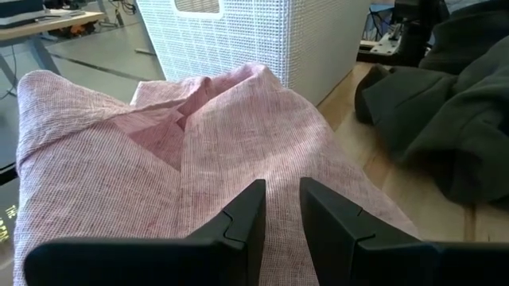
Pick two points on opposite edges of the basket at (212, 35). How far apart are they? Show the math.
True size ≈ 41.0 cm
Opposite edges: (156, 52), (356, 52)
Size in pixels = 356 - 156 = 200 px
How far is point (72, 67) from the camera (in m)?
3.248
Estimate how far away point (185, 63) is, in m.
0.426
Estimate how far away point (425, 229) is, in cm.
26.2
